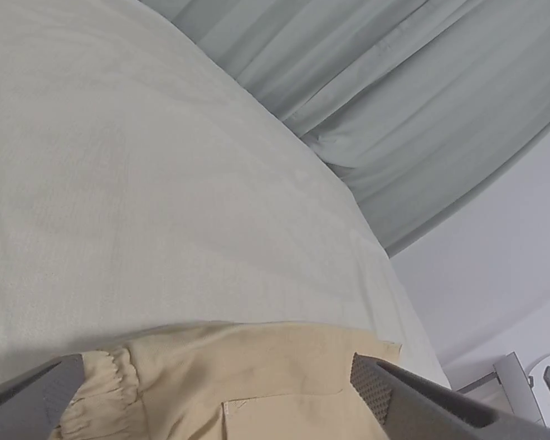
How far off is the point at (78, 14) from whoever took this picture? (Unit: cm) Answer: Depth: 31 cm.
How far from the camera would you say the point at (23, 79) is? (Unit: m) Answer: The camera is 0.16 m from the point at (23, 79).
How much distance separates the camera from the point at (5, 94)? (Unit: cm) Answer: Close to 14 cm.
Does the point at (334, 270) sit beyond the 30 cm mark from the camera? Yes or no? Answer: Yes
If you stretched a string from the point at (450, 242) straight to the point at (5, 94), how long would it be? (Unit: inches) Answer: ~91 in
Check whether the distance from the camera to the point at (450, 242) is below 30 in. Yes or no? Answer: No
